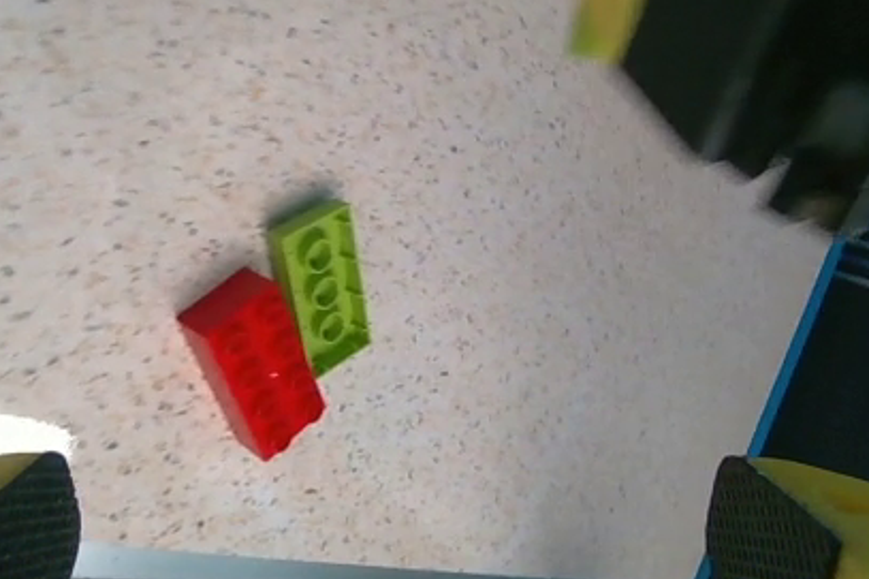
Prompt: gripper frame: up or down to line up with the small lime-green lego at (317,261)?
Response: Down.

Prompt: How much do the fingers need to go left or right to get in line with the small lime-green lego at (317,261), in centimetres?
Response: 2.8 centimetres to the left.

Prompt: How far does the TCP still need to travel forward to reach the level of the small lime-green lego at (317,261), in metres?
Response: Approx. 0.198 metres.

